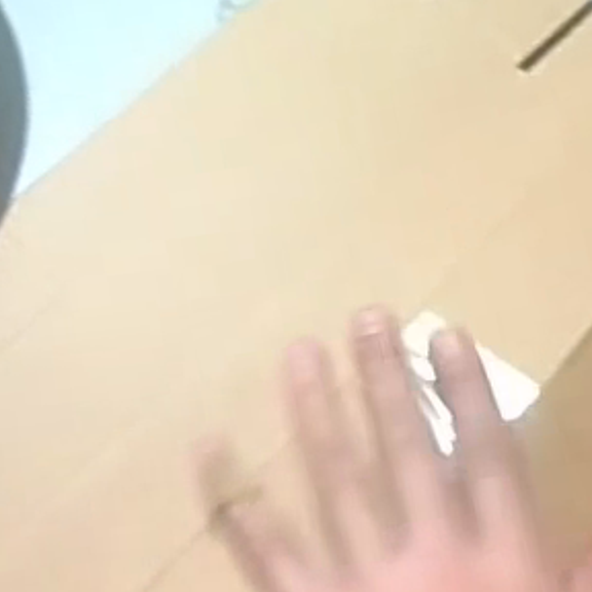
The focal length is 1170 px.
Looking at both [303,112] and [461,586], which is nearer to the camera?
[461,586]

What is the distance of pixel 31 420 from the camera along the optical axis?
480 mm

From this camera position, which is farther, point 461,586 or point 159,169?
point 159,169

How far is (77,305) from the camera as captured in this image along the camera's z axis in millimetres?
504

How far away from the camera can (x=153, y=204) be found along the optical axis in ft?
1.716

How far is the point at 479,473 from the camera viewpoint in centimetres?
39.0

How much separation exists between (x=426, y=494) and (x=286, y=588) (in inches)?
2.10

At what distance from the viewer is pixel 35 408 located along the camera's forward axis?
1.585 ft

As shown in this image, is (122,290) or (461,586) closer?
(461,586)

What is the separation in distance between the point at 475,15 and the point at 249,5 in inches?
4.20

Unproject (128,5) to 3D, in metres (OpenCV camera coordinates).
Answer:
(-0.080, -0.139, 0.548)

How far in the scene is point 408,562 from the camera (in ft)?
1.198

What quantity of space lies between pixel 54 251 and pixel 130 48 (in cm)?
10.6

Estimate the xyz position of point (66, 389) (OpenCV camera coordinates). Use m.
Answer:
(-0.096, 0.039, 0.487)

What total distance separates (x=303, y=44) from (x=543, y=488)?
0.243 metres

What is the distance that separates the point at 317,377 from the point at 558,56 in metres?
0.224

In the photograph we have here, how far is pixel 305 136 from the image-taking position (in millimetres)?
535

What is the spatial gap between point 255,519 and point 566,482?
10.6cm

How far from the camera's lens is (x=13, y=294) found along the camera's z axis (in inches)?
19.81

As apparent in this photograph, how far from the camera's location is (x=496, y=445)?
1.315 ft

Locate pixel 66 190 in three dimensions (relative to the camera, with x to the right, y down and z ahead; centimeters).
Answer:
(-10.3, -4.8, 52.1)
